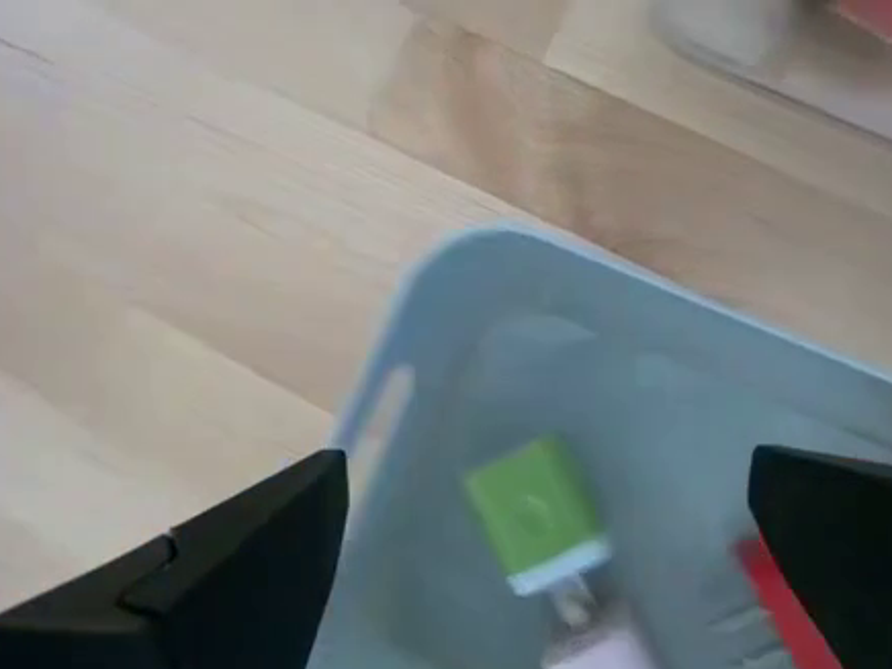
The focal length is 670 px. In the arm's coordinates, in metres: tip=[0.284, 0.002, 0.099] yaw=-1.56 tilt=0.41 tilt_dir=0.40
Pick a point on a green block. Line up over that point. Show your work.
Green block: pixel (537, 502)
Where the gripper would land: (583, 429)
Gap right in the image ≈ -0.011 m
Gap up in the image ≈ -0.018 m
Image right, in the arm's axes = (cos(yaw), sin(yaw)) = (cos(-1.56), sin(-1.56)) = (0.011, -1.000)
Image up, in the arm's axes = (-sin(yaw), cos(yaw)) = (1.000, 0.011)
Move = gap right · image right + gap up · image up = -0.011 · (0.011, -1.000) + (-0.018) · (1.000, 0.011) = (-0.018, 0.011) m
Target = tip + move = (0.284, 0.002) + (-0.018, 0.011) = (0.266, 0.013) m
Length of the move = √((-0.018)² + 0.011²) = 0.021 m
Already lined up (within 0.02 m)? 0.021 ≥ 0.02, so no
